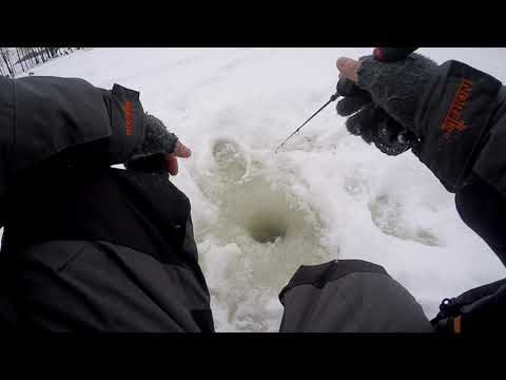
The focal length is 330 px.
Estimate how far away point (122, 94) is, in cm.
61.7
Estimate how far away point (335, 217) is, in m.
0.94
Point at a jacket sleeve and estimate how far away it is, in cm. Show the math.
Pixel: (458, 124)
Endpoints: (454, 191), (461, 63)
Apparent size = sqrt((461 - 454)**2 + (191 - 63)**2) = 128 px
Real size ~ 17.3 cm
Distance = focal length * real size / apparent size = 330 * 17.3 / 128 = 44.6 cm
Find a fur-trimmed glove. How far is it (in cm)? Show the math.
Pixel: (153, 147)
Endpoints: (142, 169), (162, 122)
Apparent size = sqrt((162 - 142)**2 + (169 - 122)**2) = 51 px
Real size ~ 10.8 cm
Distance = focal length * real size / apparent size = 330 * 10.8 / 51 = 69.9 cm
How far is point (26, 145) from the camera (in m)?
0.46
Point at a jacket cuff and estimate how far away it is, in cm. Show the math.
Pixel: (125, 122)
Endpoints: (124, 162), (125, 88)
Apparent size = sqrt((125 - 124)**2 + (162 - 88)**2) = 74 px
Real size ~ 13.6 cm
Distance = focal length * real size / apparent size = 330 * 13.6 / 74 = 60.6 cm
